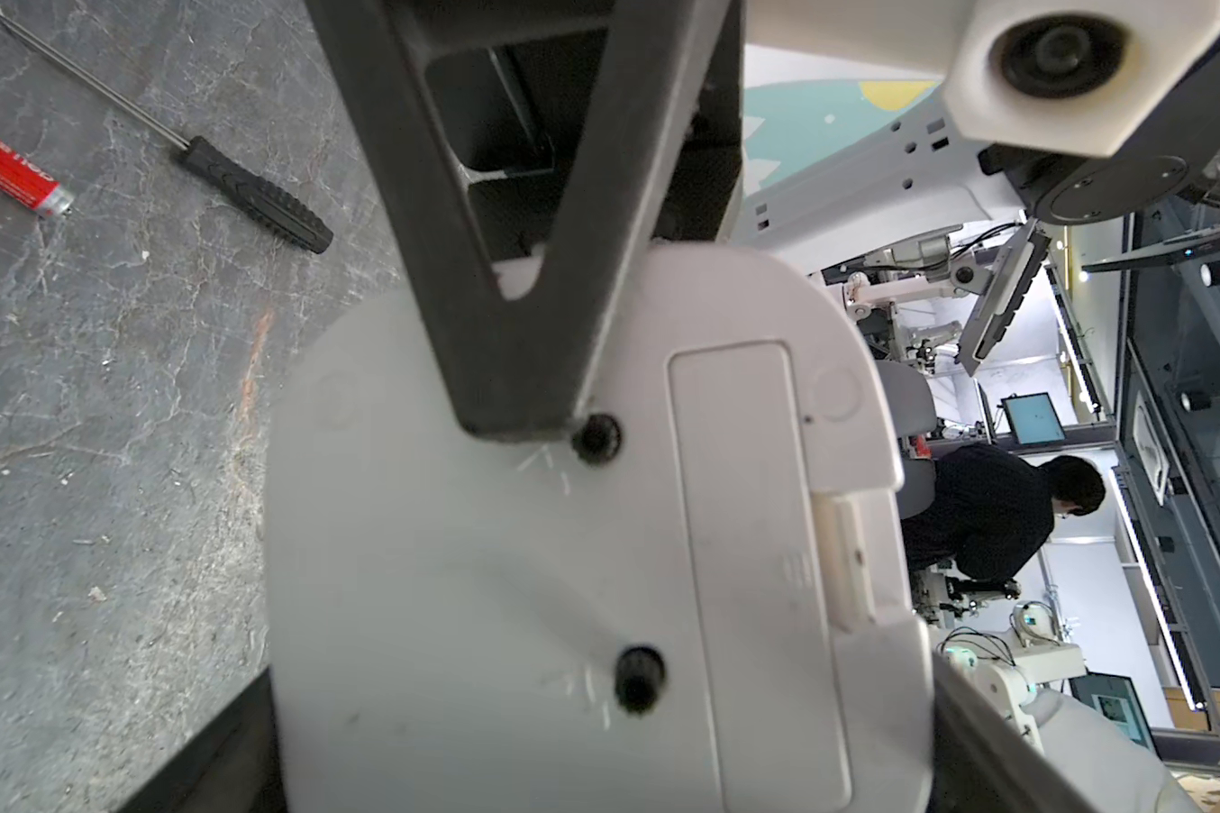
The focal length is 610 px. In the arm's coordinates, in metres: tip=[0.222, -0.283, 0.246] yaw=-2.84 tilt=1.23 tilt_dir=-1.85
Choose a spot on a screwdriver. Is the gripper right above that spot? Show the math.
Screwdriver: at (277, 212)
Spot straight below the gripper: (595, 694)
Error right in the image ≈ 0.030 m (as if seen from straight overhead; perspective puts the point's pixel left of the landing spot)
Error up in the image ≈ 0.195 m
Image right, in the arm's axes = (cos(yaw), sin(yaw)) = (cos(-2.84), sin(-2.84)) = (-0.955, -0.297)
Image up, in the arm's axes = (-sin(yaw), cos(yaw)) = (0.297, -0.955)
Move = error right × image right + error up × image up = 0.030 × (-0.955, -0.297) + 0.195 × (0.297, -0.955) = (0.029, -0.195) m
New position = tip + move = (0.222, -0.283) + (0.029, -0.195) = (0.251, -0.478) m
Length of the move = √(0.029² + (-0.195)²) = 0.197 m
Lined up (within 0.02 m)? 0.197 ≥ 0.02, so no
